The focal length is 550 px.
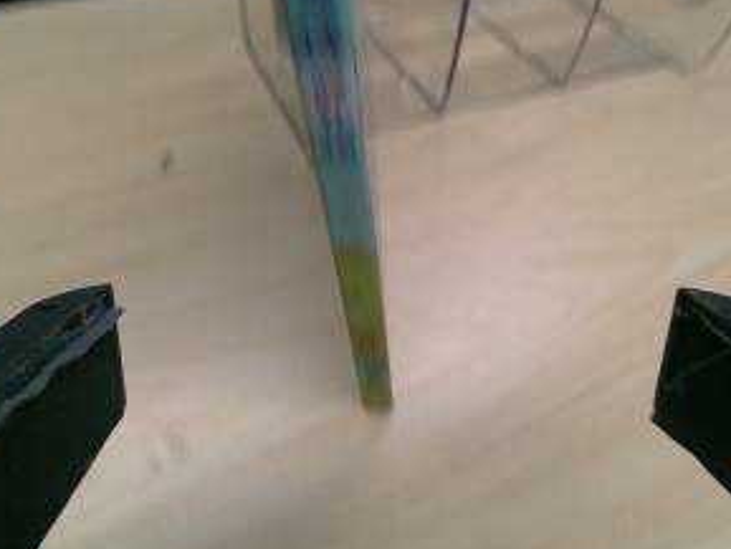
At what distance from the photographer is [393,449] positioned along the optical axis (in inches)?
7.03

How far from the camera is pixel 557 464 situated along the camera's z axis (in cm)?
17.8

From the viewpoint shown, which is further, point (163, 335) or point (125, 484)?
point (163, 335)

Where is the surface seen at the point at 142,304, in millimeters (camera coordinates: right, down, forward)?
(-88, 12, 211)

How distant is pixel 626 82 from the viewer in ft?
1.089

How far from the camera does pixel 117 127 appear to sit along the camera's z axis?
28.5 centimetres

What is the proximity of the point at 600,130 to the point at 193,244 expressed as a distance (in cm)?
22.0

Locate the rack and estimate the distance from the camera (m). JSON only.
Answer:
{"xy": [509, 36], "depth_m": 0.364}

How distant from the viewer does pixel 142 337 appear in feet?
0.660

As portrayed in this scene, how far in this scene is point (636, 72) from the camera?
339mm

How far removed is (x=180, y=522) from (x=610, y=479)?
0.133 m

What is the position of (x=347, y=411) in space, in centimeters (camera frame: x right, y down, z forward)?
(-0.6, 4.6, 18.6)

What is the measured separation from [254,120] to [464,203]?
12.3 centimetres

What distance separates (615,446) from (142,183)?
0.225m

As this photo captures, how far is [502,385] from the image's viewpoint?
0.195 m

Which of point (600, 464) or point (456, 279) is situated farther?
point (456, 279)

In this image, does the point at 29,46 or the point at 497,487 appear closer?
the point at 497,487

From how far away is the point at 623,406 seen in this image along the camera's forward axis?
19.3 centimetres
